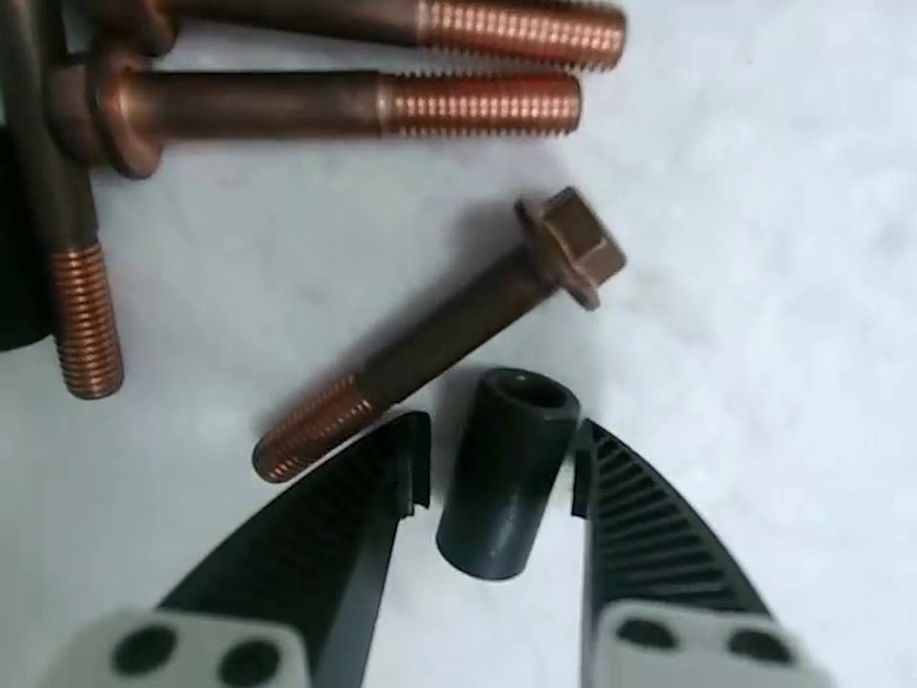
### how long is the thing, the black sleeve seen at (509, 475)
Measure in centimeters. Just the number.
4.1

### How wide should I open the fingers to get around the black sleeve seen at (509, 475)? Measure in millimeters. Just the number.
19

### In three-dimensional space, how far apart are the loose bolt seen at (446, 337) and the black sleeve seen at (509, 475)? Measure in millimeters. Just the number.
28

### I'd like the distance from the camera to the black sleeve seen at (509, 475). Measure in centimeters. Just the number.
11.9

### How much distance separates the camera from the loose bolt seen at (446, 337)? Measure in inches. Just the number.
4.6

